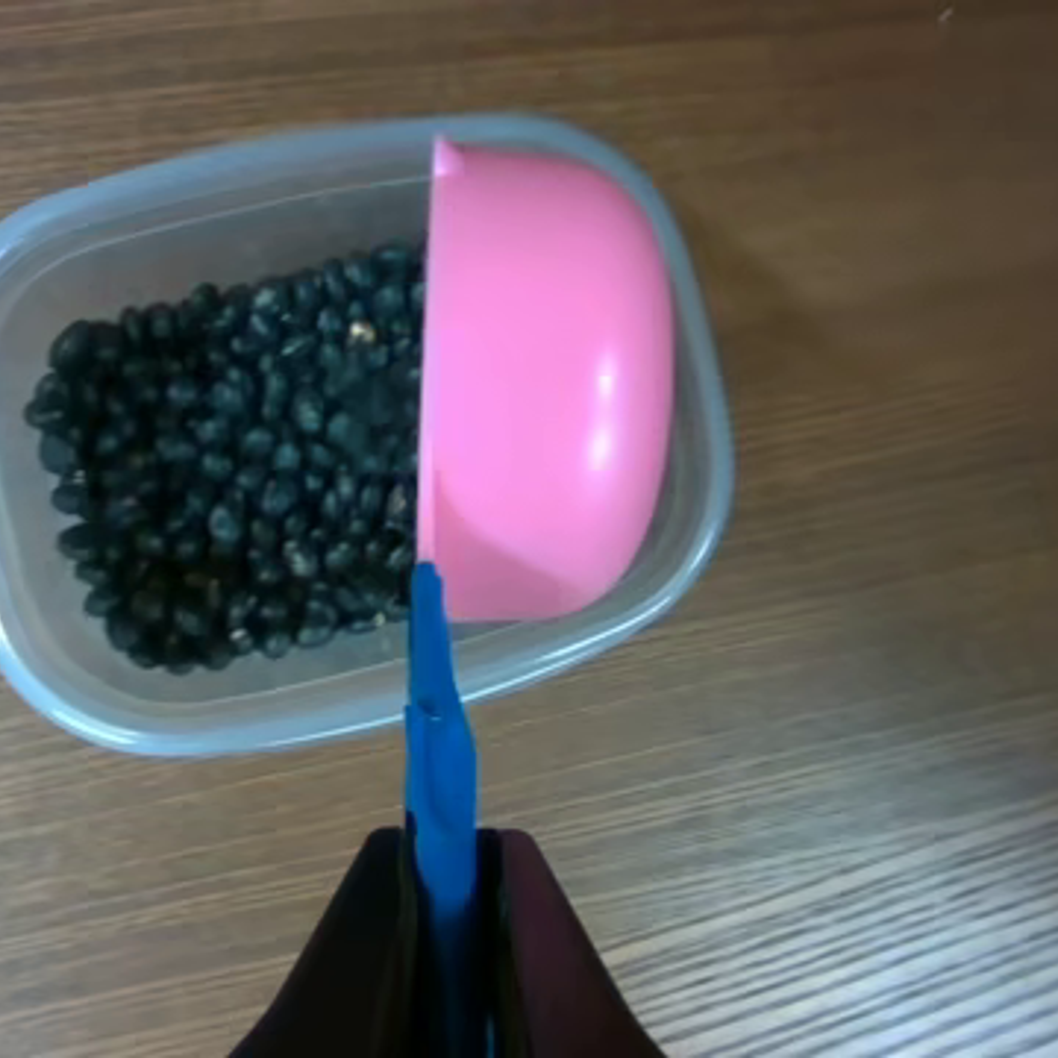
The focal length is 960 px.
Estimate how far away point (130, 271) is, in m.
0.21
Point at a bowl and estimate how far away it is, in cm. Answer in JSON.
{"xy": [239, 210], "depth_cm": 19.9}
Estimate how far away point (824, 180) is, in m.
0.29
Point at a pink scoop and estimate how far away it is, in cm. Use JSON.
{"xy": [545, 395], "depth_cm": 11.7}
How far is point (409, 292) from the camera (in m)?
0.24
